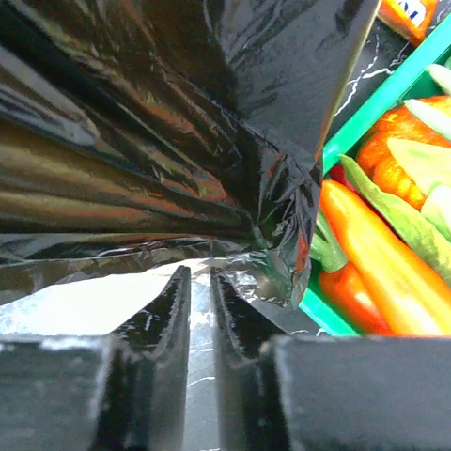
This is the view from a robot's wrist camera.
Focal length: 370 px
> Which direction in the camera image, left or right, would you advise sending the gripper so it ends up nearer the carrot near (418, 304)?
Right.
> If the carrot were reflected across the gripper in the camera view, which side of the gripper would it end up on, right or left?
Left.
